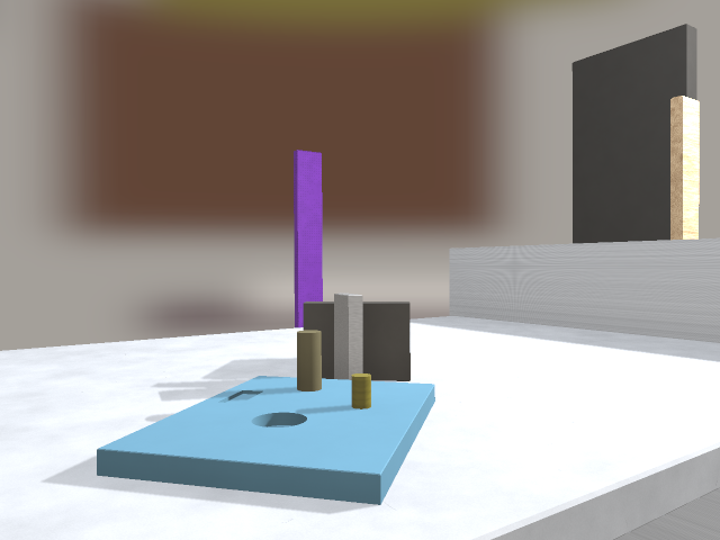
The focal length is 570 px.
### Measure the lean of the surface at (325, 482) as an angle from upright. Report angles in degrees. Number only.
0

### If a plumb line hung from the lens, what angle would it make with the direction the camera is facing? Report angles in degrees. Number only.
89

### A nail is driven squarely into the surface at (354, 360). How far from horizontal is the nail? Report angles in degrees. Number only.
0

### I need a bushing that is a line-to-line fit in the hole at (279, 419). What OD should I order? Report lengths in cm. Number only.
3.6

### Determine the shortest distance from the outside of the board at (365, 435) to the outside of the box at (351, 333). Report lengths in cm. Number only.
2.4

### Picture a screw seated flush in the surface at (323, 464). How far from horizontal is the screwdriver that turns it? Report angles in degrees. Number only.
88

